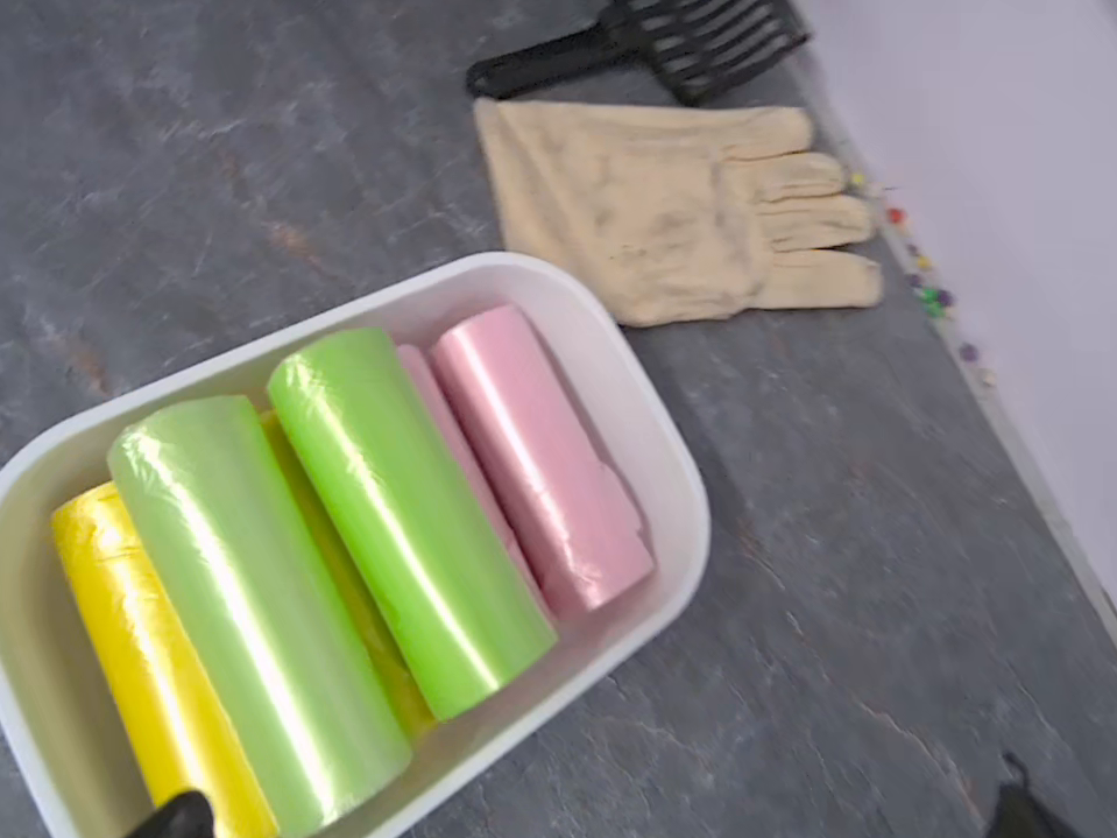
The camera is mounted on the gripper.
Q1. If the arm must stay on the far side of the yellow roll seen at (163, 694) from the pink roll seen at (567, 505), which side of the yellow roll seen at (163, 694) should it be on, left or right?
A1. Left.

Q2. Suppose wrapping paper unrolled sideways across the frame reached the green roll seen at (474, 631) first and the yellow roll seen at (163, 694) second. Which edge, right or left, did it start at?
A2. Right.

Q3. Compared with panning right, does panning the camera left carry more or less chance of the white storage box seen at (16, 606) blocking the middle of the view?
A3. More.

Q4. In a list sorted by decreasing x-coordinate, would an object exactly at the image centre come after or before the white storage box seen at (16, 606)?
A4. Before.

